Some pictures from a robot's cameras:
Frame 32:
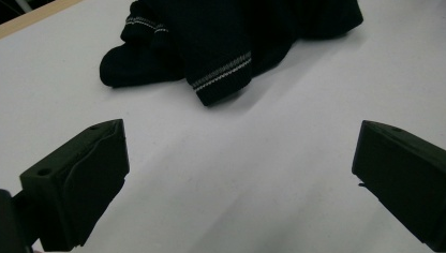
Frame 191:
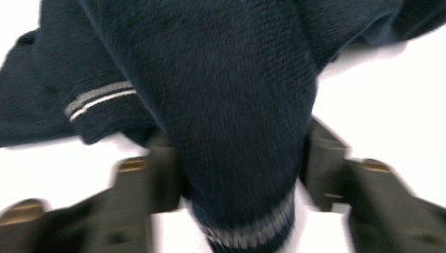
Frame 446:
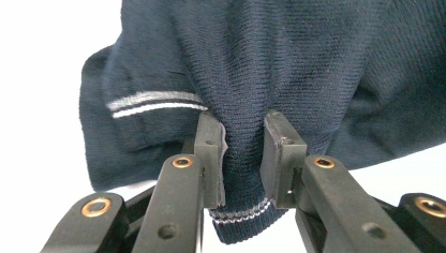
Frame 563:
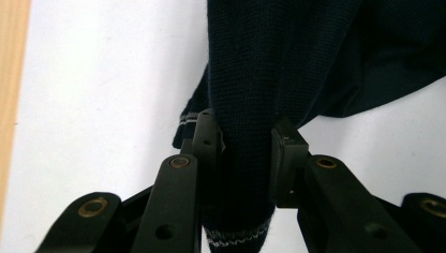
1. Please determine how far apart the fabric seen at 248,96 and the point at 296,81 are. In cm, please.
4.3
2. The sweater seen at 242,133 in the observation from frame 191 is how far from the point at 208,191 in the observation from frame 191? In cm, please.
2.5
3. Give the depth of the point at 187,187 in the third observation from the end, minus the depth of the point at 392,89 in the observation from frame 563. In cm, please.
-10.2
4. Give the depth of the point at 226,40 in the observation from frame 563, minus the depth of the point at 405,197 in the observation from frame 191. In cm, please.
3.9
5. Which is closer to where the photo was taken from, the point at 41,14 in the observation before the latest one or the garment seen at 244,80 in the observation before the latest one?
garment seen at 244,80 in the observation before the latest one
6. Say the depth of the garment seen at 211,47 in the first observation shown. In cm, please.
16.7
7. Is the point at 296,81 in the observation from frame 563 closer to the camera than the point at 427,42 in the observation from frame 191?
Yep.
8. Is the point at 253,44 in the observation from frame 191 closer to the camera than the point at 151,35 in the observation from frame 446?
Yep.
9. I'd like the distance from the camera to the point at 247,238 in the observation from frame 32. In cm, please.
12.9
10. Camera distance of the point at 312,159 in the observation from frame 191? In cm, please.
7.8
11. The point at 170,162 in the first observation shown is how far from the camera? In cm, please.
16.1
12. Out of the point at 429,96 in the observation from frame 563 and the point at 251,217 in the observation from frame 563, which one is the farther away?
point at 429,96 in the observation from frame 563
